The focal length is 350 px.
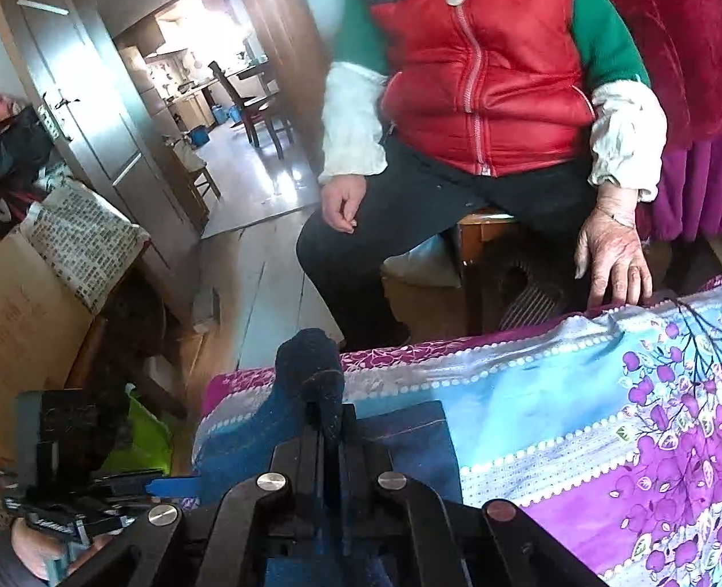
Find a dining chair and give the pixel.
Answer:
(230, 90)

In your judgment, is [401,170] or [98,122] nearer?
[401,170]

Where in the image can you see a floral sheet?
(645,416)

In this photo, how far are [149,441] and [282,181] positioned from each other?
1.793 metres

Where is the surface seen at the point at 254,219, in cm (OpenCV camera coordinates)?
(-59.7, -43.1, 191.6)

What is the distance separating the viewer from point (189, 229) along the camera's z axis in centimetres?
171.3

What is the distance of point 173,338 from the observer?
4.258ft

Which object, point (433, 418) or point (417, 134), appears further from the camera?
point (417, 134)

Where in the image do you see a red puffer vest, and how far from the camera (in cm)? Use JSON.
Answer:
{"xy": [479, 73], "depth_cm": 35.2}

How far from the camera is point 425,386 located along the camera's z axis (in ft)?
0.877

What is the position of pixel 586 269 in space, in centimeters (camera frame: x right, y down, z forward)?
(27.0, -3.3, 35.8)

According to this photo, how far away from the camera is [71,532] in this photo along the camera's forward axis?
0.525 ft

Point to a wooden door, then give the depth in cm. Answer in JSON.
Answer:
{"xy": [101, 107], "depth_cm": 102.0}

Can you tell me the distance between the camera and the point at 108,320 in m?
0.834

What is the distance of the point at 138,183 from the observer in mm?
1255

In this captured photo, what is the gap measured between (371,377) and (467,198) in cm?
36.0

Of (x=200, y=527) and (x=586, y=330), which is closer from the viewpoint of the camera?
(x=200, y=527)

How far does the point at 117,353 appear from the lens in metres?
0.846

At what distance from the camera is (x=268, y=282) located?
1477mm

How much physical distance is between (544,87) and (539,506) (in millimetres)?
432

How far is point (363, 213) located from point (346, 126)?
157 mm
